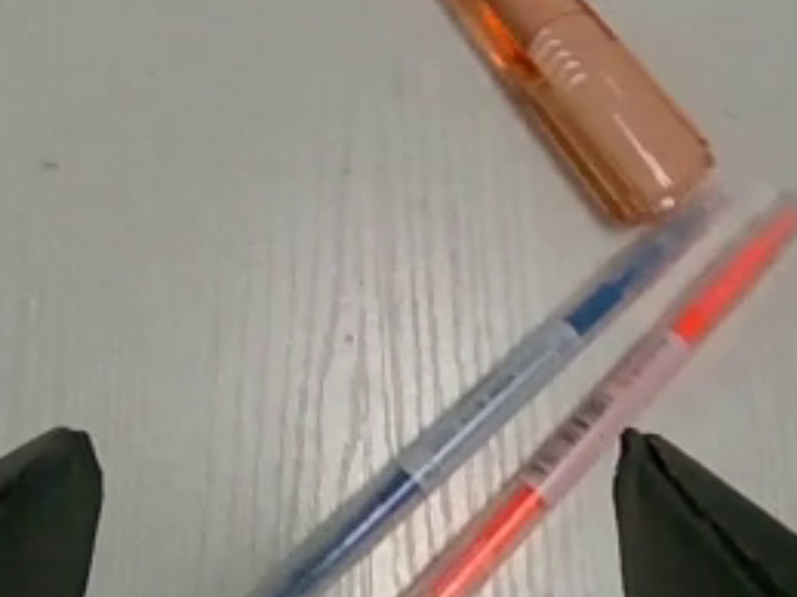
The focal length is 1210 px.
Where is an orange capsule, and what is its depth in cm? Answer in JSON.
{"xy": [604, 112], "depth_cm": 26.7}
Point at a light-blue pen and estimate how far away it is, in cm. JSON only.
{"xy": [346, 540], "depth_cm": 24.0}
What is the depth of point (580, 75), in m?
0.268
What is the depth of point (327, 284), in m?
0.256
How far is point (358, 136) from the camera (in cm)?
26.6
